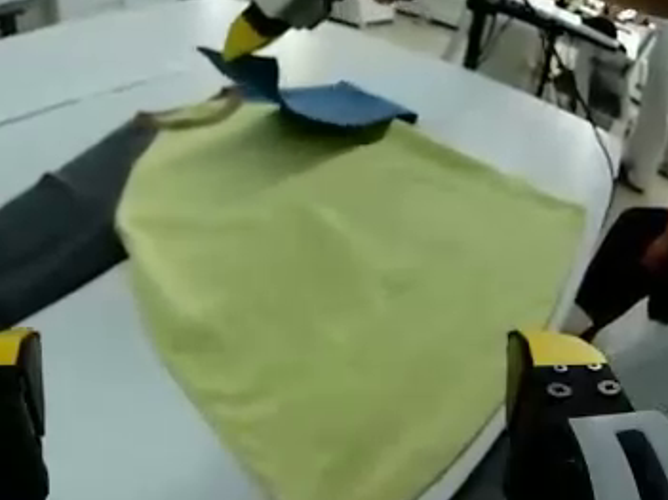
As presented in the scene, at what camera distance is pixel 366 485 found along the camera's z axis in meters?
0.17

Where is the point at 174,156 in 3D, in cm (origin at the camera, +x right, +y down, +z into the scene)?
(-14.7, -8.4, 34.6)

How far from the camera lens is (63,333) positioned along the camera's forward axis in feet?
0.66

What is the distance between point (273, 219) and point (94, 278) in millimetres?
138

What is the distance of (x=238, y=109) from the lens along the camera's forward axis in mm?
434

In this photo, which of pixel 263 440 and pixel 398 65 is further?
pixel 398 65

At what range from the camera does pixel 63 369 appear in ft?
0.60

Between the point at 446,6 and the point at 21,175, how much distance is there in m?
5.11

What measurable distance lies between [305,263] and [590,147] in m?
0.47

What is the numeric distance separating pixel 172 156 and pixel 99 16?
0.81m

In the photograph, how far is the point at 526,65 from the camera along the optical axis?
202.7 centimetres

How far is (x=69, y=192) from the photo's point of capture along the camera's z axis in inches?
11.27

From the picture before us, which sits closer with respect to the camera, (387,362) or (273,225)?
(387,362)

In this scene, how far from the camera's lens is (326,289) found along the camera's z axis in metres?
0.26

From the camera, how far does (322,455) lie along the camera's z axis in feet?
0.60

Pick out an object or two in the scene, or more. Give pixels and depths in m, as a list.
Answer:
- shirt (339, 269): 0.277 m
- blue sleeve (320, 101): 0.464 m

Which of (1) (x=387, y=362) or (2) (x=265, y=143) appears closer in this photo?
(1) (x=387, y=362)

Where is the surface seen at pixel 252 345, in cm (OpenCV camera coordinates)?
(-4.5, 5.5, 22.4)
